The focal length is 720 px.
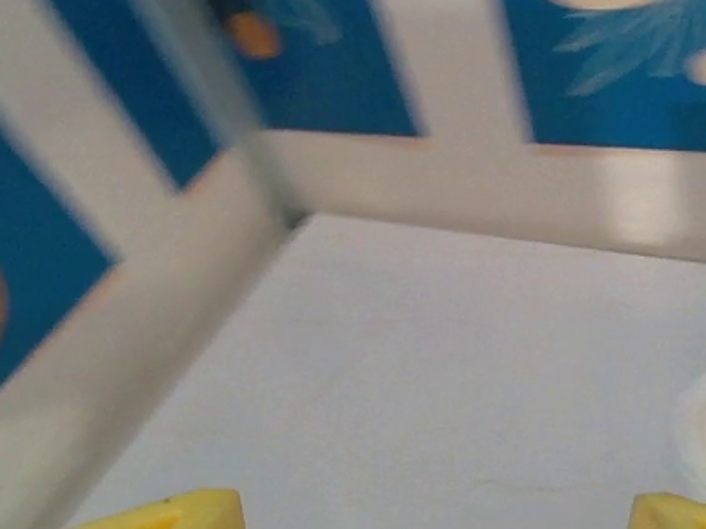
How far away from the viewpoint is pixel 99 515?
75.9 cm

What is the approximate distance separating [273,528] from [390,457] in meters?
0.124

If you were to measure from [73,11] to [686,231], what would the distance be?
2.192 ft

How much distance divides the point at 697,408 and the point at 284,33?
603 mm

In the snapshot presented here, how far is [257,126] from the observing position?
956 mm

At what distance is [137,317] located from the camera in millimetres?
877

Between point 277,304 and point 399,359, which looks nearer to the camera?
point 399,359

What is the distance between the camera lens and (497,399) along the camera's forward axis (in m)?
0.672

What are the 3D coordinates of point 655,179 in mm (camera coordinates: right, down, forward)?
(296, -84, 673)

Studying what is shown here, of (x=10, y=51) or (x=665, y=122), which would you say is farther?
(x=10, y=51)

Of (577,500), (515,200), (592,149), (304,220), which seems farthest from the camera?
(304,220)

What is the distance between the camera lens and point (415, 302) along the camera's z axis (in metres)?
0.806

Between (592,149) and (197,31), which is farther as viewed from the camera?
(197,31)

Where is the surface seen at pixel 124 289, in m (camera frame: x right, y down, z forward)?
(-0.263, 0.030, 0.858)

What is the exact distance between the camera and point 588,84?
63.9 cm

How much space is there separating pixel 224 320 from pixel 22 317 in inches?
10.26

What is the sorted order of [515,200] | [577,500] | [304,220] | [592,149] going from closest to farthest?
[577,500] < [592,149] < [515,200] < [304,220]

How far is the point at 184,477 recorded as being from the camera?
0.750 metres

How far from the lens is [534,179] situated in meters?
0.760

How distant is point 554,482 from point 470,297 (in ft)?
0.802

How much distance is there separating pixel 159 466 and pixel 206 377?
0.116 metres

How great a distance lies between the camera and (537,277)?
2.508ft

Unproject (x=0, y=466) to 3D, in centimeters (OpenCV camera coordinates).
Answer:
(-36.0, 20.8, 76.8)
